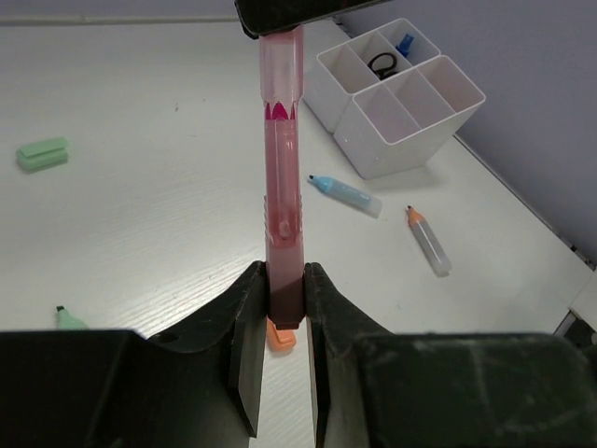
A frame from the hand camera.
Query: If you extend the line from the orange-tipped pen located at x=429, y=240 through the mint block located at x=44, y=152 beyond the mint block located at x=44, y=152, does it keep heading left or right horizontally?
a: right b: left
Result: b: left
Query: Turn this picture through a half turn: is the mint block located at x=44, y=152 then on the right or left of it?
a: left b: right
Result: b: right
Query: First claim: the mint block located at x=44, y=152 is closer to the camera than the blue clip. Second claim: the blue clip is closer to the camera than the mint block located at x=44, y=152. Which should be rejected, the first claim or the second claim?
a: the first claim b: the second claim
Result: b: the second claim
